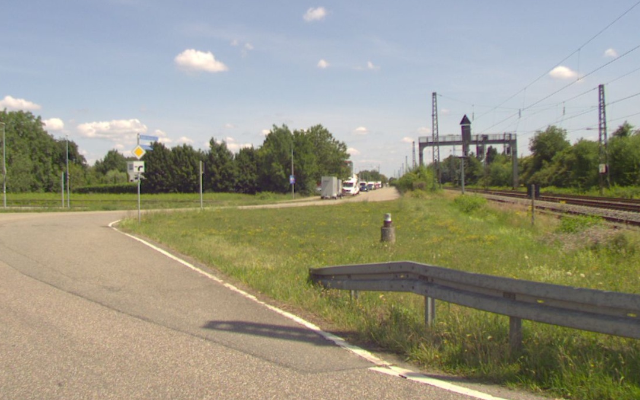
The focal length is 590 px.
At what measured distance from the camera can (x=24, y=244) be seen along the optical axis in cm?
1593

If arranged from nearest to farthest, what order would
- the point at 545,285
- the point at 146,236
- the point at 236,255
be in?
the point at 545,285, the point at 236,255, the point at 146,236

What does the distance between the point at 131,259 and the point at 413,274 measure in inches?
235

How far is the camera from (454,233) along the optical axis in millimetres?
22481

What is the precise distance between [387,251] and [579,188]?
2786 inches

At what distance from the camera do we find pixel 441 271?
424 inches

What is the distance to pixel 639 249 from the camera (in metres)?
13.0

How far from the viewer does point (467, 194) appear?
4509 cm

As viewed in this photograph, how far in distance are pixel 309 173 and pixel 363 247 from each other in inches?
2454

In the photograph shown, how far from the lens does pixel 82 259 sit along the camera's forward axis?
12.3 metres

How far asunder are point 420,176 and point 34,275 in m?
58.6

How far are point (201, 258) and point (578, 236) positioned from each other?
29.9 ft

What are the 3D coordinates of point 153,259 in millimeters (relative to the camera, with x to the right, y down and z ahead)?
(-3600, 1240, 12512)

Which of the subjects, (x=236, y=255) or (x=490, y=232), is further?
(x=490, y=232)

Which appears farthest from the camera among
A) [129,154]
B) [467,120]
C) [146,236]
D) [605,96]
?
[605,96]

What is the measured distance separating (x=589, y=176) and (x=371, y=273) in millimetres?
76911

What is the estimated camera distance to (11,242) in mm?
16934

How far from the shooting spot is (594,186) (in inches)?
2939

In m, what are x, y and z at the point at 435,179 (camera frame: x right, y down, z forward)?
(11.80, -2.08, 63.17)

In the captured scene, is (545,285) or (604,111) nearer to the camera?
(545,285)

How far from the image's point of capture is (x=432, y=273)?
33.2 ft

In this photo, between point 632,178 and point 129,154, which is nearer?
point 129,154

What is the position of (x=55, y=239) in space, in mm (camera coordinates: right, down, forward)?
(-8338, 1213, 17924)
